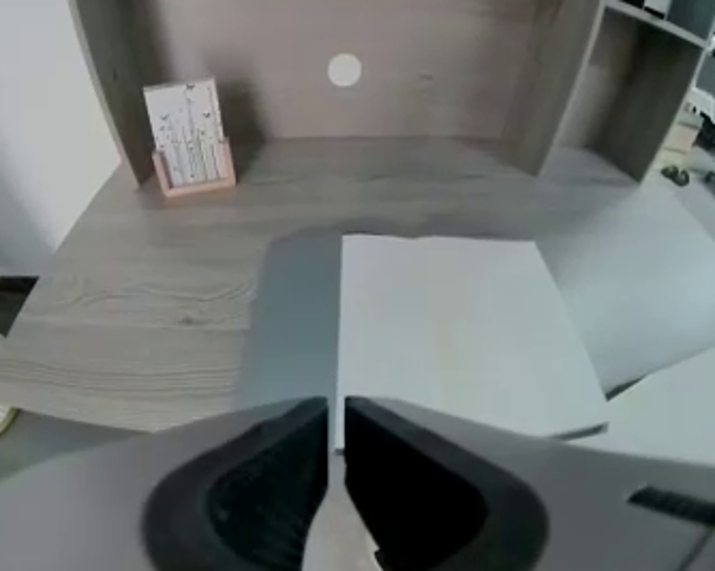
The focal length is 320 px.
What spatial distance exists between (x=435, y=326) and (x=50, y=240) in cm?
87.9

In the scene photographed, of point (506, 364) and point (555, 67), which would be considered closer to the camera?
point (506, 364)

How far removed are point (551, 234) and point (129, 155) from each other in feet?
1.89

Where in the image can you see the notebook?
(469, 330)

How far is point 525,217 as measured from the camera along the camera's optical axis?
0.40 m

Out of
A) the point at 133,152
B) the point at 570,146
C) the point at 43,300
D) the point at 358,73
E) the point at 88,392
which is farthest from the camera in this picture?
the point at 570,146

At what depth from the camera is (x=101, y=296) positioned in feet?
0.92

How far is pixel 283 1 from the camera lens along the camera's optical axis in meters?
0.33

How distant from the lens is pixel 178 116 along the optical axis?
1.091ft

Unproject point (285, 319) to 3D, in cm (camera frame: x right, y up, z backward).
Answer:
(-6.4, -3.2, -28.7)

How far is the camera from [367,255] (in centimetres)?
34.2

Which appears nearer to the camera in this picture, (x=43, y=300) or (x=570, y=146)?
(x=43, y=300)

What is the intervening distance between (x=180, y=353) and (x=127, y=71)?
1.254 feet

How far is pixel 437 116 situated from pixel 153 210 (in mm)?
471

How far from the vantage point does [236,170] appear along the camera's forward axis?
43.0cm

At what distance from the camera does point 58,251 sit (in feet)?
1.01

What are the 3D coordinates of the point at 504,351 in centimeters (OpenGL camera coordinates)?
(12.8, -6.0, -27.3)

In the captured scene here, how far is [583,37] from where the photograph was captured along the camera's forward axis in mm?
298
